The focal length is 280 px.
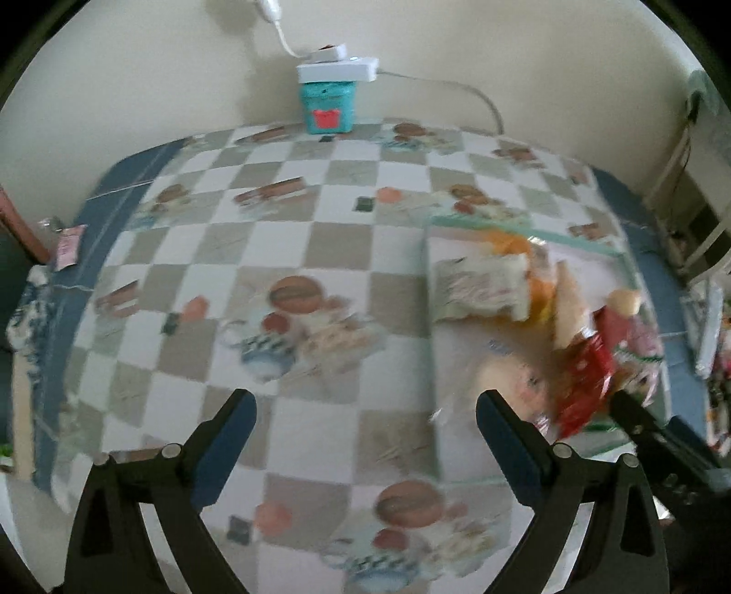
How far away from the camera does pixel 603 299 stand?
0.803ft

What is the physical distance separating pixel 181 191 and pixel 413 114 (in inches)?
15.54

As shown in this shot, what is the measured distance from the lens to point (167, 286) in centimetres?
25.0

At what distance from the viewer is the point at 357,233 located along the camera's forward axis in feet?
0.91

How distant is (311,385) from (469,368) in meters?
0.12

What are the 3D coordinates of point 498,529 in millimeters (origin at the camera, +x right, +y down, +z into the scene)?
(105, 170, 154)

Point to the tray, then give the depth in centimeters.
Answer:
(480, 224), 25.2 centimeters

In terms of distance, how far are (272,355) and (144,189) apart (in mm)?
405

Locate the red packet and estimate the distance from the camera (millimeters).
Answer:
(585, 384), 144 millimeters

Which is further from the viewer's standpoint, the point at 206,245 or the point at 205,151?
the point at 205,151

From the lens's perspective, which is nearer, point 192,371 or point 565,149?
point 192,371

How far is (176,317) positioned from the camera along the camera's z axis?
234 mm

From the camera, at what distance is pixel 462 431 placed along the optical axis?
0.19 m

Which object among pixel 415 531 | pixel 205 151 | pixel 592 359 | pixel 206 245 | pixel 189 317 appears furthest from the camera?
pixel 205 151

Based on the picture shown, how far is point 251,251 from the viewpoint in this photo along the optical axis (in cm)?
26.7

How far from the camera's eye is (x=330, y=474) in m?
0.18

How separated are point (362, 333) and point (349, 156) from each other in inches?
10.03

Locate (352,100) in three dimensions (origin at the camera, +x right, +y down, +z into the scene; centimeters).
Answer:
(-1.8, -31.5, 32.6)

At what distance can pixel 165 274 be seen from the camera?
10.09 inches
